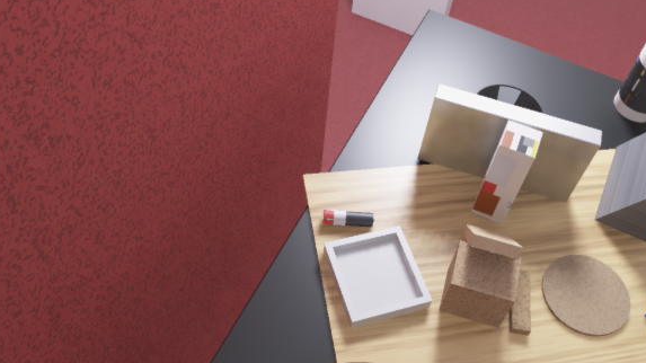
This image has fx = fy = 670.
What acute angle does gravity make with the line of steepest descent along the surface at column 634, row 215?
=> about 0 deg
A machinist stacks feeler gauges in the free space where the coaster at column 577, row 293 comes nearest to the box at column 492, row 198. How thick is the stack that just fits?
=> about 64 millimeters
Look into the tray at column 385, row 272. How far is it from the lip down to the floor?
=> about 8 millimeters
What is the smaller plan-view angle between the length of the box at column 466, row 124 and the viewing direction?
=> about 77 deg
